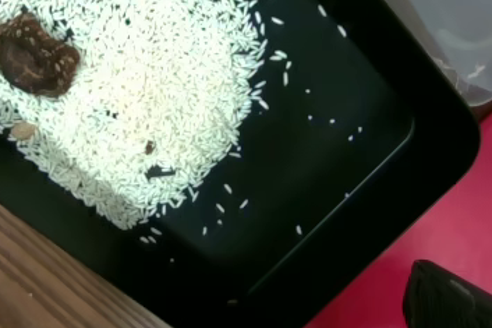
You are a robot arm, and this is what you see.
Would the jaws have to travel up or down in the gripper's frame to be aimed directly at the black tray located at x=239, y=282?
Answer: down
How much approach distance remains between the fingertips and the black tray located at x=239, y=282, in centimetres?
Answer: 13.9
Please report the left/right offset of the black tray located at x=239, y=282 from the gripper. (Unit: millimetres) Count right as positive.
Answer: +31
